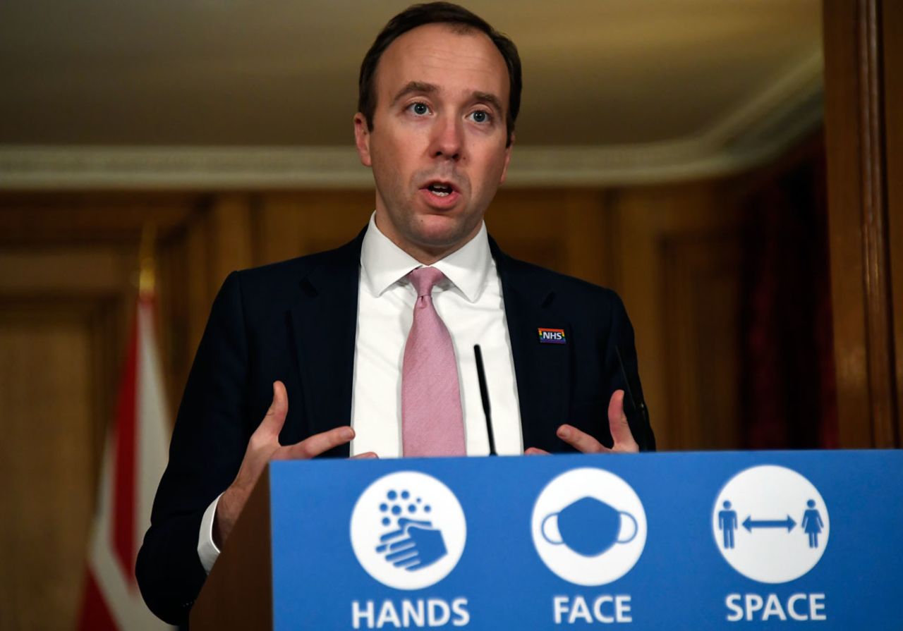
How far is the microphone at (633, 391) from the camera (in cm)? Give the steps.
Edges: (618, 346), (640, 450)
Actual span across the view: about 9.5 cm
Apparent span = sqrt((640 - 618)^2 + (450 - 346)^2) = 106 px
Focal length: about 2600 px
Distance from the camera = focal length * actual span / apparent span = 2600 * 9.5 / 106 = 233.0 cm
